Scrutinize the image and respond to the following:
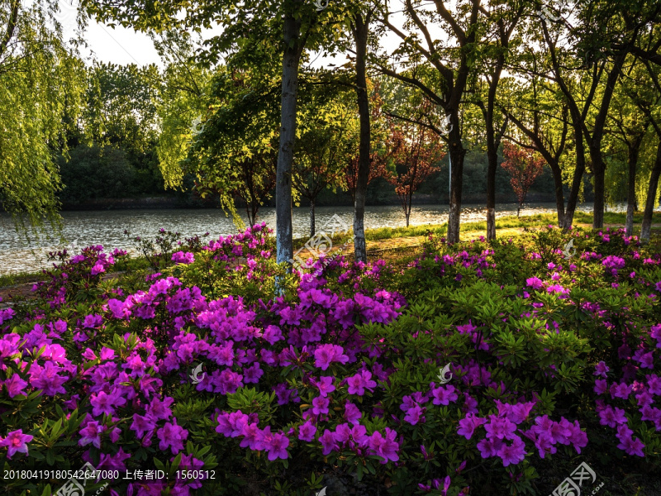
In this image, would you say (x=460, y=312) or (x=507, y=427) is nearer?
(x=507, y=427)

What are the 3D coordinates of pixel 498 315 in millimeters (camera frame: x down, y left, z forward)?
(438, -1092, 2670)

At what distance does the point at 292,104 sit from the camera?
206 inches

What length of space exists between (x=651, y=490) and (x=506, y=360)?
4.18ft

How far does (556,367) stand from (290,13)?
463 cm

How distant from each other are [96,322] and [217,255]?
128 inches

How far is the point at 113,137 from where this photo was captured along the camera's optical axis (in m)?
46.1

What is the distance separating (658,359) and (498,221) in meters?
22.6

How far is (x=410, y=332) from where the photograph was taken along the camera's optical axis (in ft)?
9.02

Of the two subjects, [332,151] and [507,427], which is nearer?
[507,427]

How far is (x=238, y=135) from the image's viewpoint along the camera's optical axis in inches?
246

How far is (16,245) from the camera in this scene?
64.8 ft

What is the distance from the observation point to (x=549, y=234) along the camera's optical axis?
6.99 m

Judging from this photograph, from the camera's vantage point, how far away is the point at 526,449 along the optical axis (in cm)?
245

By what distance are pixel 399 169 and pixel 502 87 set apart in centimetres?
3619

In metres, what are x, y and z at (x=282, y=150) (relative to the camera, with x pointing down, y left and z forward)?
(-1.27, 0.62, 5.30)

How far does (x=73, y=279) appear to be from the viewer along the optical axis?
17.9ft

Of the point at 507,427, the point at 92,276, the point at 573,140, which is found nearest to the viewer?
the point at 507,427

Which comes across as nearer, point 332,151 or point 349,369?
point 349,369

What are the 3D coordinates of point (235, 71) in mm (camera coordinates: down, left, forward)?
(-3542, 1903, 8135)

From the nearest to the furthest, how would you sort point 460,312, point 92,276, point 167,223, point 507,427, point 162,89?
point 507,427, point 460,312, point 92,276, point 162,89, point 167,223

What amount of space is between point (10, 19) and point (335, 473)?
1269 cm

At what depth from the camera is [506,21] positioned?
11149 mm
